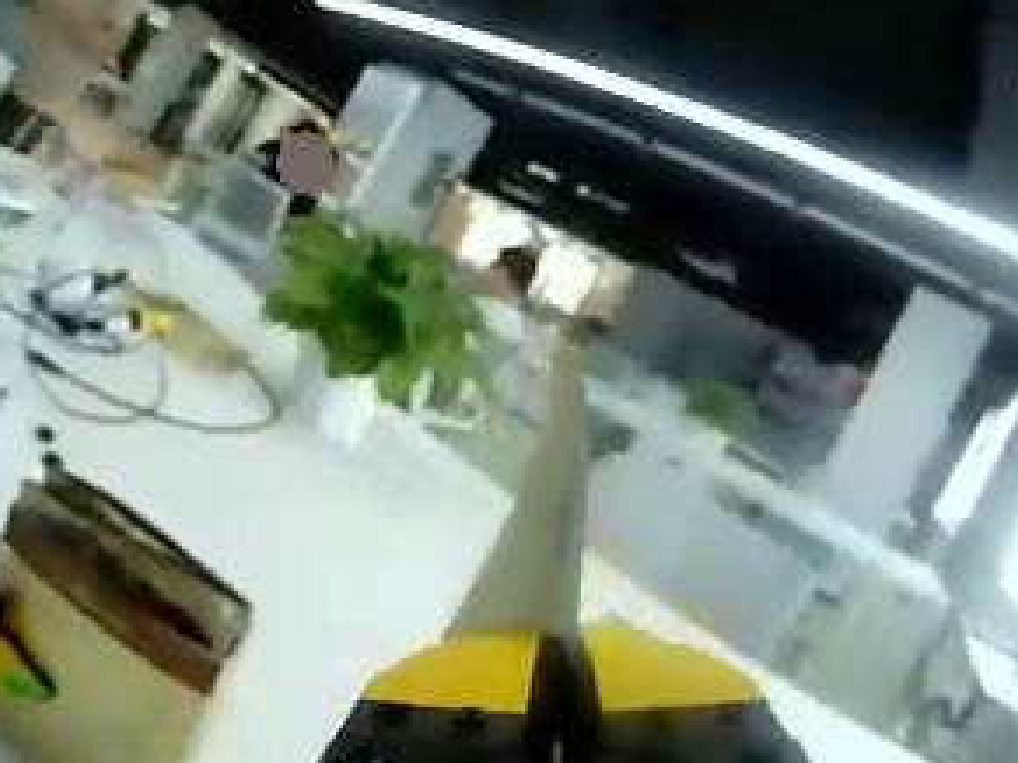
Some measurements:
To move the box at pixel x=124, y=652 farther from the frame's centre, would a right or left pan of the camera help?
right

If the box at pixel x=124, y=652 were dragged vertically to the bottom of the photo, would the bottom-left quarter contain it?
yes

